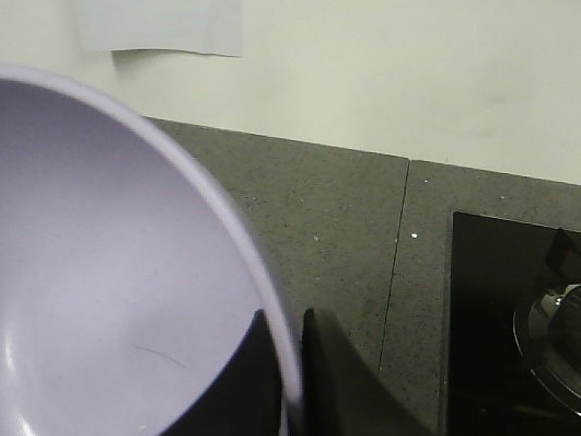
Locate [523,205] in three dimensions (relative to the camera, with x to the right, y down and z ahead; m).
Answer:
(0.286, -0.016, 0.666)

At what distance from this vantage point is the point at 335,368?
0.090 meters

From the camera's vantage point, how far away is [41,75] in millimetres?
117

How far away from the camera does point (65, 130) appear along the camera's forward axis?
0.443 ft

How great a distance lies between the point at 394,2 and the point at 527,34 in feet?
0.497

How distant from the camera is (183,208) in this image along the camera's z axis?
0.465ft

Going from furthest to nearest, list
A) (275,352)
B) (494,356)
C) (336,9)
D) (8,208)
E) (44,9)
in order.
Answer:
(44,9) → (336,9) → (494,356) → (8,208) → (275,352)

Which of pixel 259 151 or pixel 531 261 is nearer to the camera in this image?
pixel 531 261

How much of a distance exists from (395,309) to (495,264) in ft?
0.429

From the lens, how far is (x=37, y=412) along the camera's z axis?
0.538 ft

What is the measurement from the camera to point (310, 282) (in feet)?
1.858

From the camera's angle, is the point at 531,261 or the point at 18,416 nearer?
the point at 18,416

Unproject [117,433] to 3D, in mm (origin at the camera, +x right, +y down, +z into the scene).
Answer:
(-51, 63, 162)

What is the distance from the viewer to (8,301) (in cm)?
16.2

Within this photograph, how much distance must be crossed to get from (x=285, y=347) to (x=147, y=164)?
0.065 m

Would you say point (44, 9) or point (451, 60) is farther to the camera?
point (44, 9)

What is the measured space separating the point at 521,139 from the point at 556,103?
5.9 centimetres

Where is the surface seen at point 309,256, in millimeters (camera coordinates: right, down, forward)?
(21, 43, 595)

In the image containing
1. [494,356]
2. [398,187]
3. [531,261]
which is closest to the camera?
[494,356]

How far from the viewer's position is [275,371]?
8.9 cm

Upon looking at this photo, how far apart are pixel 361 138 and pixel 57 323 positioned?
24.18 inches

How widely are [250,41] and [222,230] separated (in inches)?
23.57

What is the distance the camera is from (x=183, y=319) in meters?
0.154
